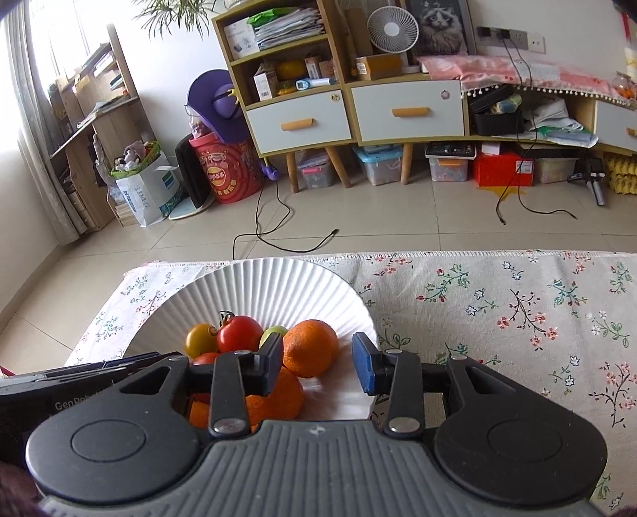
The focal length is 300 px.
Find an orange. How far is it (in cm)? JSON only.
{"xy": [311, 348], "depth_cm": 16.5}
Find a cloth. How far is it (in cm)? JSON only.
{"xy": [518, 310], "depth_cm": 19.6}
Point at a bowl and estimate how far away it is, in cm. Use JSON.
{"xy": [279, 286], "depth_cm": 23.9}
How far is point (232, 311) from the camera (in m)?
0.244
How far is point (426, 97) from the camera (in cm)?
76.6
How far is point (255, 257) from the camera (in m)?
0.928
